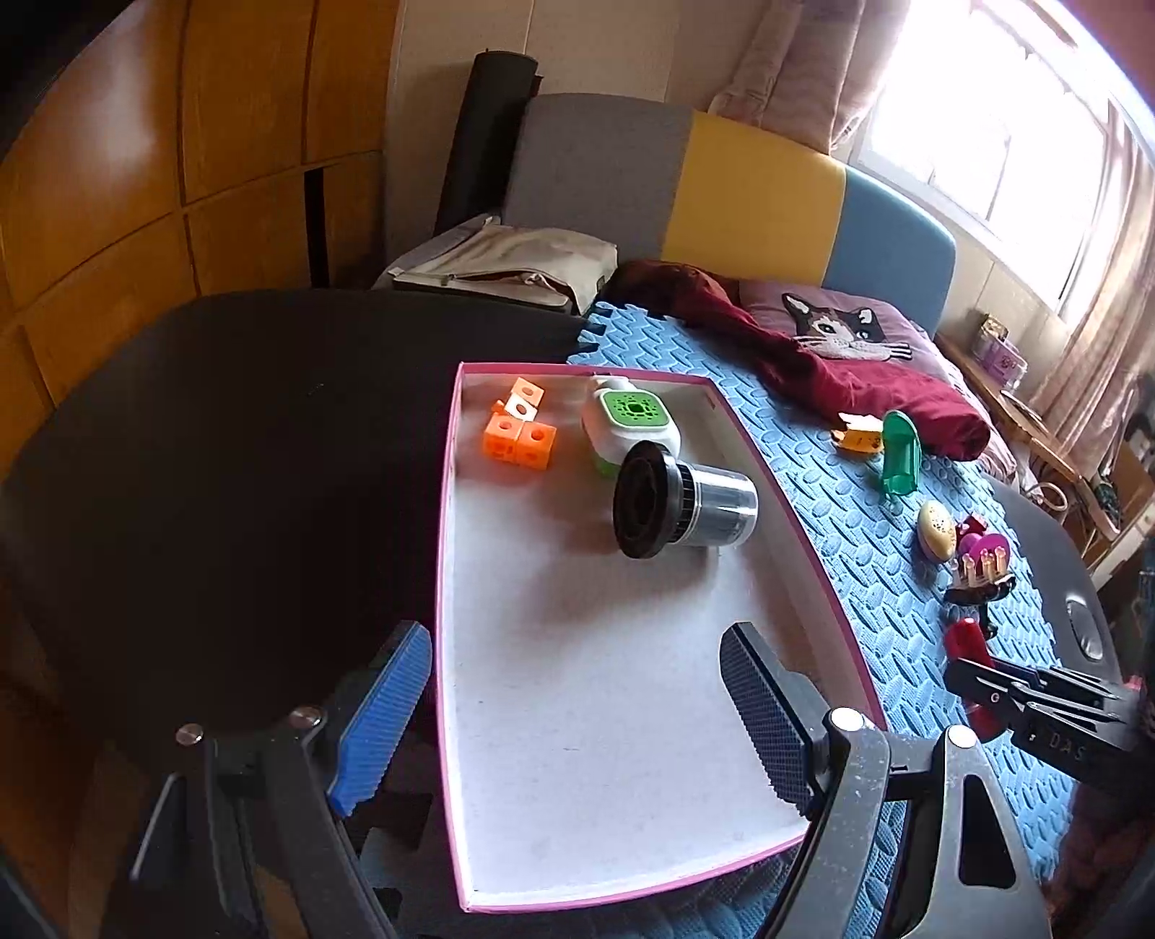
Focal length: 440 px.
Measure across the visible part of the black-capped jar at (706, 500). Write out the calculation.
Real span ~ 7.7 cm
Edges: (613, 500), (758, 500)
Span in pixels = 758 - 613 = 145 px
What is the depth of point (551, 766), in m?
0.153
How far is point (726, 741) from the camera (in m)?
0.168
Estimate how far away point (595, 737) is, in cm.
16.4
